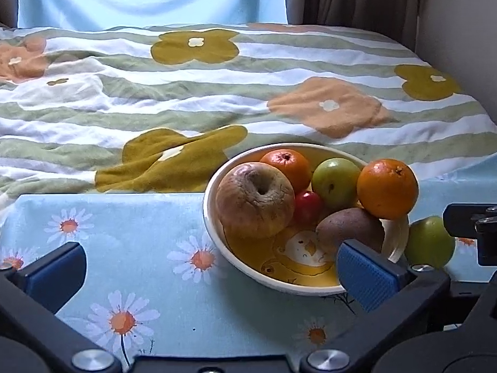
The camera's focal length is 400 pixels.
[request] Find the true width of the wrinkled apple at [254, 200].
[reply] I'd say 70 millimeters.
[request] How far is the loose green apple at [429, 242] located from the wrinkled apple at [254, 200]?
[reply] The distance is about 169 millimeters.
[request] depth from camera for the wrinkled apple at [254, 200]
[reply] I'd estimate 338 millimeters.
[request] What's the depth of the loose green apple at [429, 242] in this frame?
[reply] I'd say 322 millimeters.
